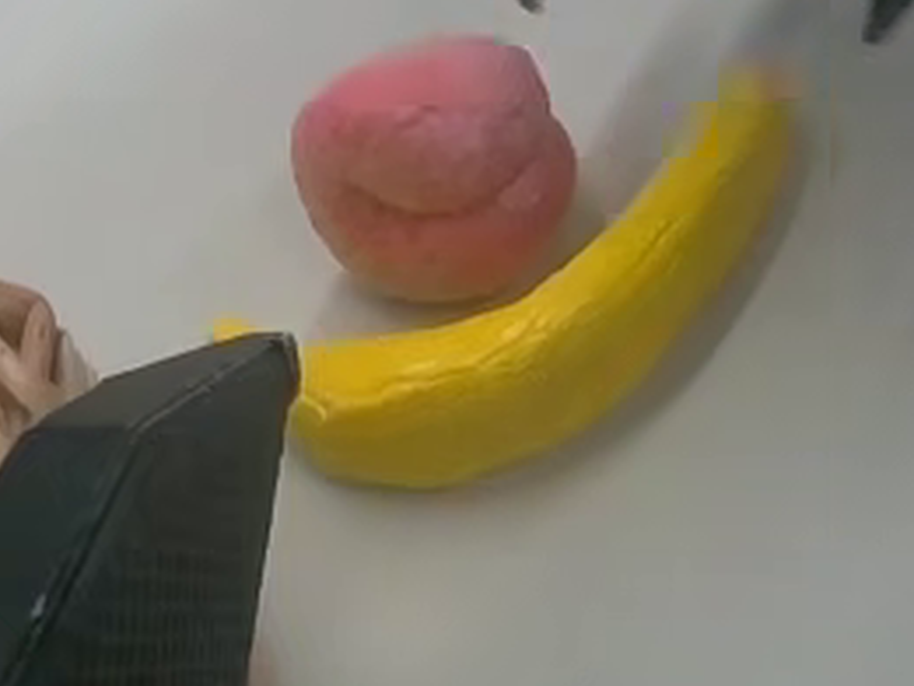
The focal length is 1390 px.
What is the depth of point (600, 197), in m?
0.334
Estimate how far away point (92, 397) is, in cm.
8.2
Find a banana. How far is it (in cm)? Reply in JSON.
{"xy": [432, 407], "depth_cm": 28.5}
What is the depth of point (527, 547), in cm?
27.9
